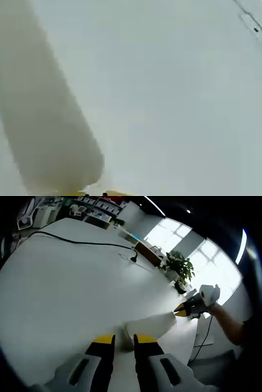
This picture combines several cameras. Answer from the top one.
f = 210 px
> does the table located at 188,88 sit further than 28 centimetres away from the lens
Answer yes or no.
No
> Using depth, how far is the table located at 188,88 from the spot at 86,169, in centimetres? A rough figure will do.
Best guess: 13 centimetres.
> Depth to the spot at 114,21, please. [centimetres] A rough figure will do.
Its depth is about 22 centimetres.
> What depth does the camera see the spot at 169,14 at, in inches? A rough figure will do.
10 inches or so.
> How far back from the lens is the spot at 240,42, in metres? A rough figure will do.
The depth is 0.27 metres.
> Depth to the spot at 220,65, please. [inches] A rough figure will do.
Its depth is about 9 inches.
